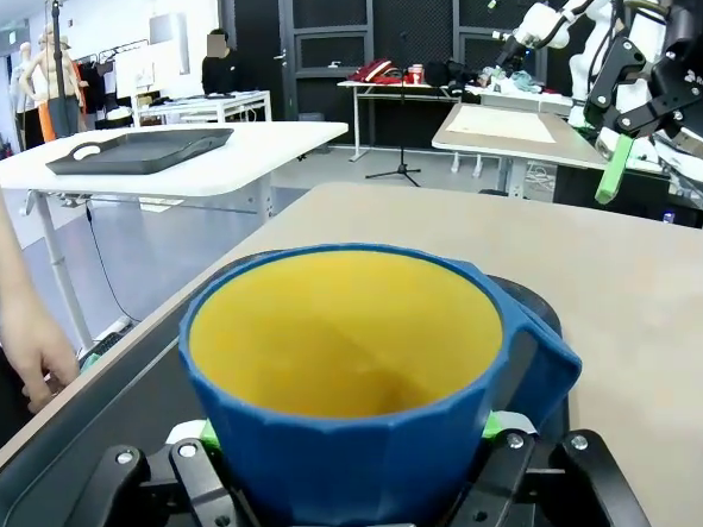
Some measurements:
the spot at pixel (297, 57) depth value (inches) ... 175
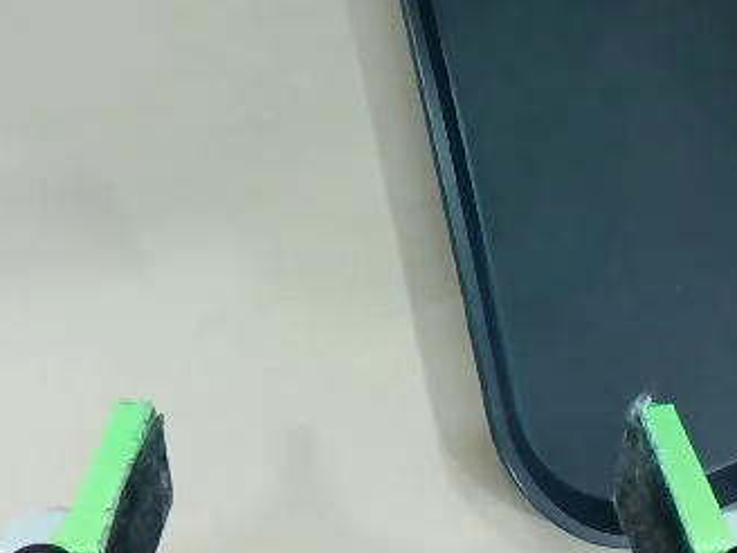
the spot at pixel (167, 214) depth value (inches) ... 9
